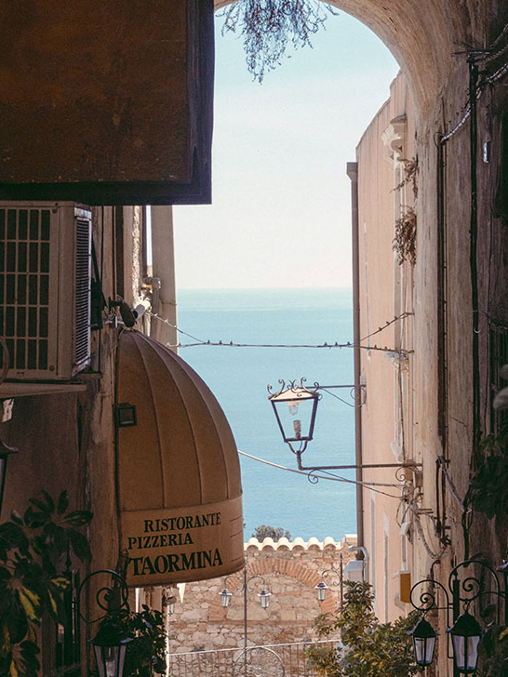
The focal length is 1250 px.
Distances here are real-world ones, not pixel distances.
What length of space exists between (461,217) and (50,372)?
503 cm

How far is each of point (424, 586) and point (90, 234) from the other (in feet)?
23.4

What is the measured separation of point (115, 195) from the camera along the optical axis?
20.5 ft

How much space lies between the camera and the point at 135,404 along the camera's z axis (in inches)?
439

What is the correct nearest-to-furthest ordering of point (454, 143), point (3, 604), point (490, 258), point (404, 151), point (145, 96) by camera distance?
1. point (3, 604)
2. point (145, 96)
3. point (490, 258)
4. point (454, 143)
5. point (404, 151)

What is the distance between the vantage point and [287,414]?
14.7 meters

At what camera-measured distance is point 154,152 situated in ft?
19.8

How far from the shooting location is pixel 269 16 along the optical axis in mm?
12316

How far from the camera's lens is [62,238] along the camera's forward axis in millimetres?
5516

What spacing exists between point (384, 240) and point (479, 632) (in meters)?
11.4

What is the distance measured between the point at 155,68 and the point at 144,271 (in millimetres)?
11369

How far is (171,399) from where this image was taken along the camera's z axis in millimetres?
11263

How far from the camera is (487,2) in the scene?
26.2 ft

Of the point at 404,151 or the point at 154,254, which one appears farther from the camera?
the point at 154,254

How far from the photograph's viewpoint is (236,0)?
12.6m

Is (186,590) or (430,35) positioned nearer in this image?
(430,35)

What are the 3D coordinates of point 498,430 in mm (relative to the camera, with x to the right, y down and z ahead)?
(1468, 553, 7565)

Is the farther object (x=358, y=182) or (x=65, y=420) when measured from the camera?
(x=358, y=182)

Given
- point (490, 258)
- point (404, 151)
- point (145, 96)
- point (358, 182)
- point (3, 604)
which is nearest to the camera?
point (3, 604)

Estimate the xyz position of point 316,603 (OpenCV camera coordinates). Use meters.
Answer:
(1.18, 4.95, 23.26)

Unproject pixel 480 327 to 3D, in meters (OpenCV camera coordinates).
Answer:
(1.56, -0.07, 8.68)

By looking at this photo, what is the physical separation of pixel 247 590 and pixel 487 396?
1512 centimetres

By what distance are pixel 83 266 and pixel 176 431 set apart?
17.3 ft
